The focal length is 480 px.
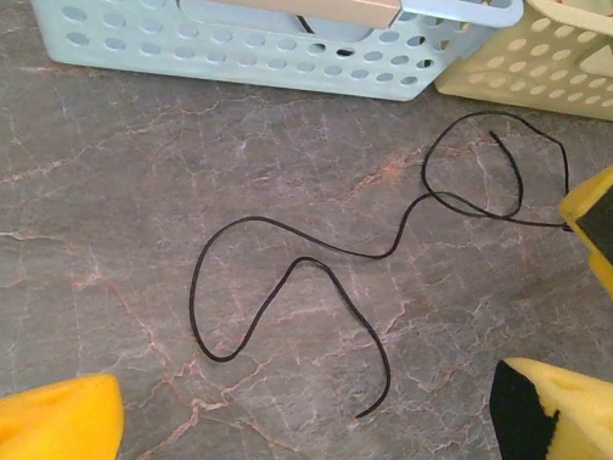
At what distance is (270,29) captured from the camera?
0.657ft

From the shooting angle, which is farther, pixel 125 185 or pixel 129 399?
pixel 125 185

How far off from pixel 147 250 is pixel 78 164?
0.159 ft

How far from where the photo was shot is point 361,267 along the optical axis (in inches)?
9.21

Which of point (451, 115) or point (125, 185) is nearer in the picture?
point (125, 185)

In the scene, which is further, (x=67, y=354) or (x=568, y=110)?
(x=568, y=110)

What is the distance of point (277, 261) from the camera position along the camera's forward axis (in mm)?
221

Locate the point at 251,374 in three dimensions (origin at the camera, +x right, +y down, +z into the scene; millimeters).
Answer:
(-23, 60, 201)

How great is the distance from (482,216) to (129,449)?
0.676ft

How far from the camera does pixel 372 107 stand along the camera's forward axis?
0.268m

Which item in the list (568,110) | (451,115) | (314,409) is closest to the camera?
(314,409)

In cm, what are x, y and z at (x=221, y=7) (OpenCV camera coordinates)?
(-3.4, -8.9, 18.7)

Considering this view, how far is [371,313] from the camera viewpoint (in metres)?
0.228

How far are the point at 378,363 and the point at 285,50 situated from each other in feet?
0.489

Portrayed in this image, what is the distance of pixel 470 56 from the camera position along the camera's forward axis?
0.248 metres

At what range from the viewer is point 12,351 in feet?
0.576

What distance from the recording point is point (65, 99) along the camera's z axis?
21.2 centimetres

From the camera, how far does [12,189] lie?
19.3 centimetres

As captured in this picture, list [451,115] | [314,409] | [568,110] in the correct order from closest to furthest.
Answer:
[314,409], [451,115], [568,110]

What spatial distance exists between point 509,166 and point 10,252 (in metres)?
0.264

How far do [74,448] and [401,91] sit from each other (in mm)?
233

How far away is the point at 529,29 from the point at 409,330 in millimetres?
155

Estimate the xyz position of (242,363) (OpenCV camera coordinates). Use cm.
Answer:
(-2.7, 5.5, 20.1)
